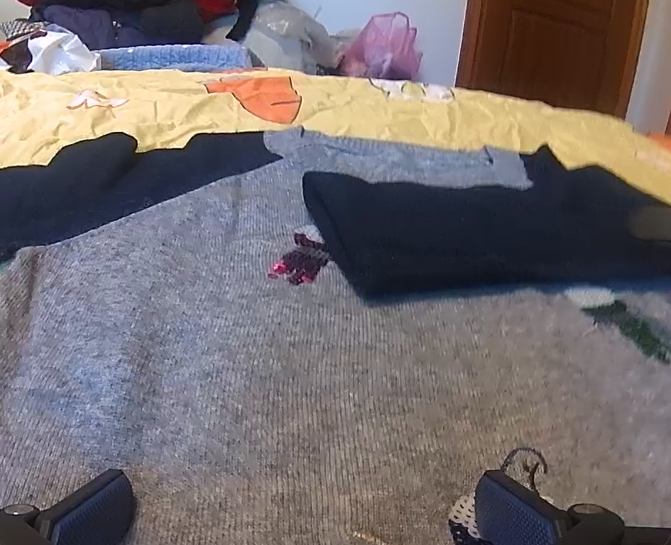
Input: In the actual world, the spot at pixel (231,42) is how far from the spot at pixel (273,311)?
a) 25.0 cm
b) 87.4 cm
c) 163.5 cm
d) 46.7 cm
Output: c
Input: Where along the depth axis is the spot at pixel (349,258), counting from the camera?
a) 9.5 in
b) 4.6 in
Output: a
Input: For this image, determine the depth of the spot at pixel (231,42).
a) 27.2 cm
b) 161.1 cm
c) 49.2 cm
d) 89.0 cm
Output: b
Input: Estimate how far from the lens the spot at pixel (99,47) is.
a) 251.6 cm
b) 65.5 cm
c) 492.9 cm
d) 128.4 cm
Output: d
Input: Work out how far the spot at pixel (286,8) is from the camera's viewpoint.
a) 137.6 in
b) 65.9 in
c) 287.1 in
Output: b
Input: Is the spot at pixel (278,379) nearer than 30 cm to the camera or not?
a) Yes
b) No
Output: a
